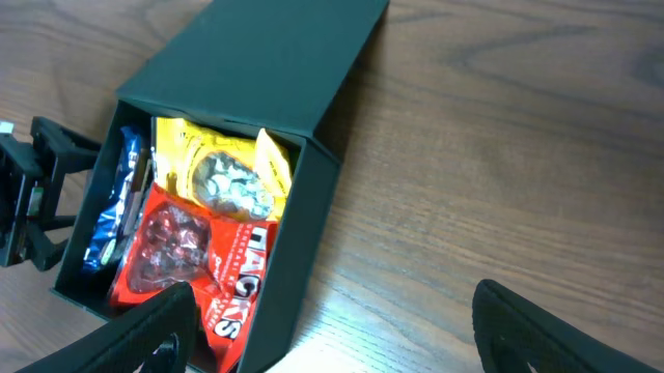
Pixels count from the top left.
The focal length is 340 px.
Query: If only the gripper can be moved, which way, left or right, should it go in the camera image to line up with the lid?
Result: left
Query: If paint floods the photo upward from the bottom, does the lid stay clear of it longer than the red packet at pixel <201, 249>?
Result: yes
